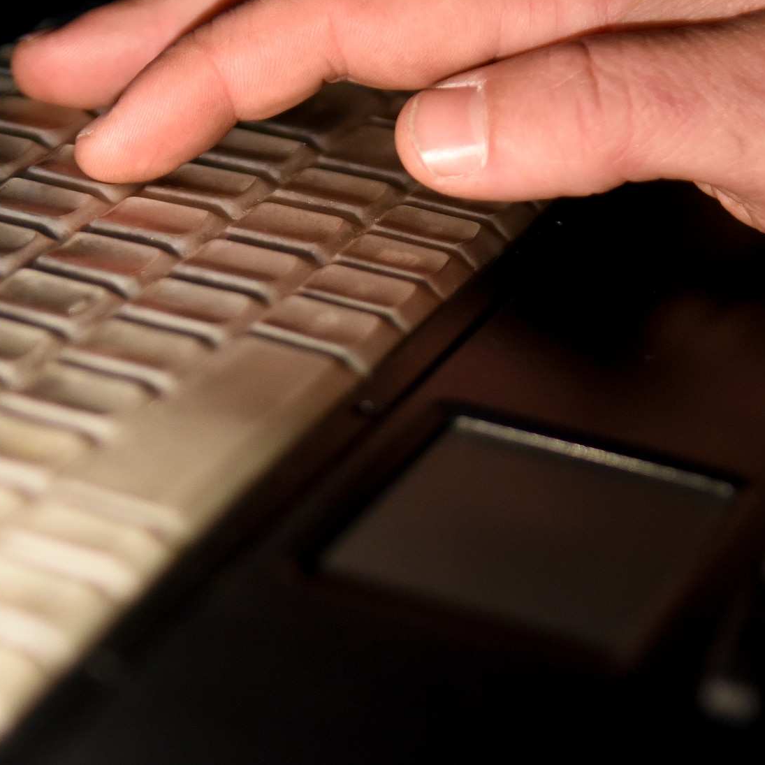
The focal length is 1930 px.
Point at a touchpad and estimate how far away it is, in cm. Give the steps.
Pixel: (535, 535)
Edges: (351, 527), (703, 543)
Size in the image = √((703 - 351)² + (543 - 527)²) = 352 px
Actual size ≈ 6.0 cm
Distance = focal length · actual size / size in the image = 1930 · 6.0 / 352 = 32.9 cm
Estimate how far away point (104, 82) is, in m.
0.471
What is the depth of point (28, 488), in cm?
33.0
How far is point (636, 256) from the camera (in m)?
0.403
